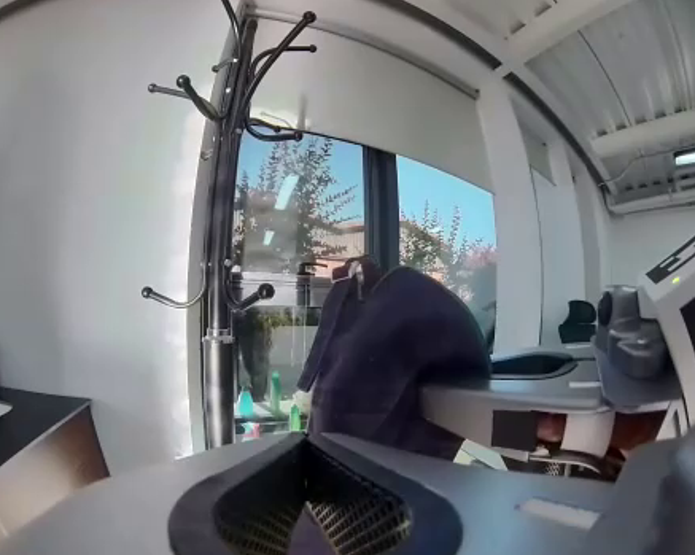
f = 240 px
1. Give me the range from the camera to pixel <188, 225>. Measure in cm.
54.5 centimeters.
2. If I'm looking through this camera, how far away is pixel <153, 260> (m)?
0.493 meters.
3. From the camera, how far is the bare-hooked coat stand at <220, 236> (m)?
0.349 meters.
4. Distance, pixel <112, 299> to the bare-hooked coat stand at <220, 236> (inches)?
16.2 inches.
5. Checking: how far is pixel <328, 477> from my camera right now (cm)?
7.2 centimeters.
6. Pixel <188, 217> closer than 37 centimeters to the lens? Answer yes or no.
No.
